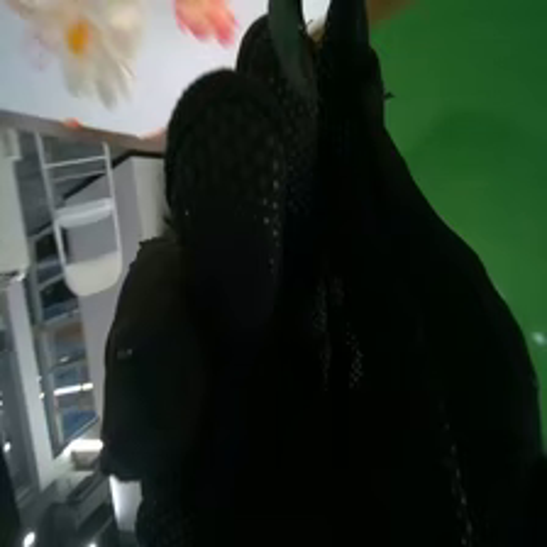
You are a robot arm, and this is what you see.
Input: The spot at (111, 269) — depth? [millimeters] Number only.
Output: 2470
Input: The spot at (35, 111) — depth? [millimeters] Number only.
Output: 235
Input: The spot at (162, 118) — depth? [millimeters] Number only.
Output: 321
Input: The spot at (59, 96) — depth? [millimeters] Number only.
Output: 231
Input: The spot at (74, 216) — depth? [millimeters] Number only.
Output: 2320
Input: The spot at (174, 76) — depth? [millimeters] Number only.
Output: 260
